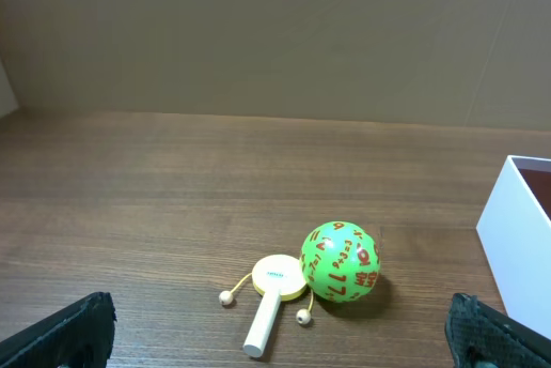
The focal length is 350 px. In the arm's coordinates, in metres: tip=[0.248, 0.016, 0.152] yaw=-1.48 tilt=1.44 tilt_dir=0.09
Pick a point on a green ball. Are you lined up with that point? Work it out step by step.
Green ball: at (340, 254)
Where the gripper would land if lowered straight down: below the picture
Error right in the picture ≈ 0.047 m
Error up in the picture ≈ 0.129 m
Picture right, in the arm's axes = (cos(yaw), sin(yaw)) = (cos(-1.48), sin(-1.48)) = (0.091, -0.996)
Picture up, in the arm's axes = (-sin(yaw), cos(yaw)) = (0.996, 0.091)
Move = error right * picture right + error up * picture up = 0.047 * (0.091, -0.996) + 0.129 * (0.996, 0.091) = (0.133, -0.035) m
New position = tip + move = (0.248, 0.016) + (0.133, -0.035) = (0.381, -0.019) m
Length of the move = sqrt(0.133^2 + (-0.035)^2) = 0.138 m
Lined up (within 0.02 m)? 0.138 >= 0.02, so no
